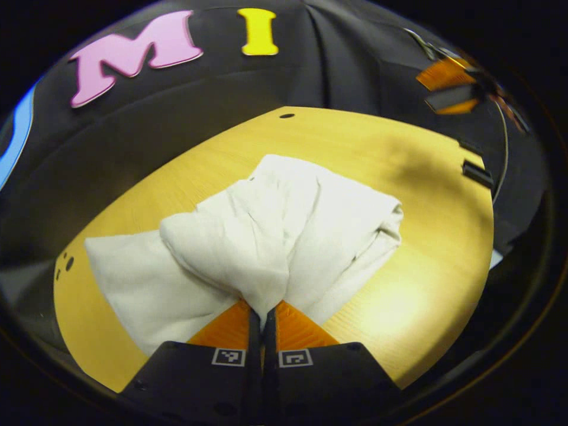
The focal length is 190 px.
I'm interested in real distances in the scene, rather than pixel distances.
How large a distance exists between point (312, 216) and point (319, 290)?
0.252 feet

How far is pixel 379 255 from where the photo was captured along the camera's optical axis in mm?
166

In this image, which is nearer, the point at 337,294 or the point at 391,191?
the point at 337,294

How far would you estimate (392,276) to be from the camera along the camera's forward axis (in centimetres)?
15.6

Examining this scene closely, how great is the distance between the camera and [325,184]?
209 millimetres

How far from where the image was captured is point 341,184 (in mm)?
215

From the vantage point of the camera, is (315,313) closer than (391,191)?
Yes

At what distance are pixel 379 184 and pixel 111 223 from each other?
584 mm

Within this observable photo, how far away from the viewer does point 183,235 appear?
0.429 ft

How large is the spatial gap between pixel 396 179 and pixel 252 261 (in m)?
0.26

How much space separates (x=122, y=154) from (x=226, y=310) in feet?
1.60

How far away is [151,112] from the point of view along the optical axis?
0.32 meters

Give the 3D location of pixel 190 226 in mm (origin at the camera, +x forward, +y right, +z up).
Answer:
(139, -75, -12)

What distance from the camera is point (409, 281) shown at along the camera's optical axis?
148 millimetres

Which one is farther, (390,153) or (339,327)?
(390,153)

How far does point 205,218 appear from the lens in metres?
0.15

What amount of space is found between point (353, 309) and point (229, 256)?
0.12 meters

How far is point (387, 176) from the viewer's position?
0.907 ft

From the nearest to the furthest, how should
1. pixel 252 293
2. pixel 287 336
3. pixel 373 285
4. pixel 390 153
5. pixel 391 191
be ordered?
1. pixel 287 336
2. pixel 252 293
3. pixel 373 285
4. pixel 391 191
5. pixel 390 153

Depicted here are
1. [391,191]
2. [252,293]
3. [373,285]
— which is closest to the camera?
[252,293]

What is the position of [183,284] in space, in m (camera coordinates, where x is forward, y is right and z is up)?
(0.125, -0.079, -0.065)

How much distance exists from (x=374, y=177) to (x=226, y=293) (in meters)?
0.28

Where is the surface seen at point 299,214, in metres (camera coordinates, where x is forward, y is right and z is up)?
(0.187, 0.015, -0.002)
